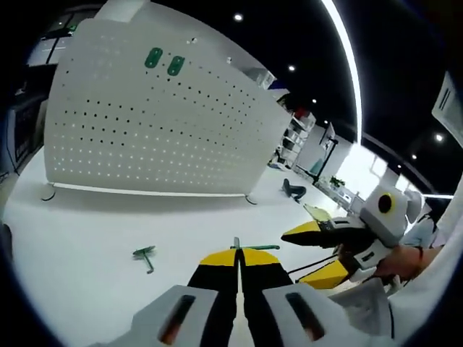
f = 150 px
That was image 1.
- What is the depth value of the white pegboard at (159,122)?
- Roughly 28.2 cm from the viewpoint.
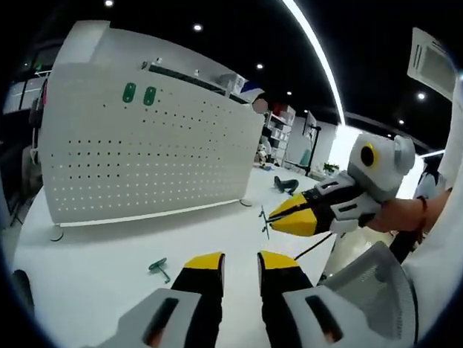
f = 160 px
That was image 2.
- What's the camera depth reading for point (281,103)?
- That's 468.3 cm.
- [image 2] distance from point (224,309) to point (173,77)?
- 275.7 cm
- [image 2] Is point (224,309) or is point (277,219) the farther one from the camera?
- I think point (224,309).
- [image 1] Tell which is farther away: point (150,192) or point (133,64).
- My answer is point (150,192).
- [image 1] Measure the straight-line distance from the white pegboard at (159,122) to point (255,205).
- It's about 45.4 cm.
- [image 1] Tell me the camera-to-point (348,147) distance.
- 445.7 cm.
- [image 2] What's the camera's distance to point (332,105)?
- Maybe 379.2 cm.
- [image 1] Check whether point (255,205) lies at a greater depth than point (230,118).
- yes
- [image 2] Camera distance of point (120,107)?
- Close to 25.1 cm.
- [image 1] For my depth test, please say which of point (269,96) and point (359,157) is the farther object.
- The farther one is point (359,157).
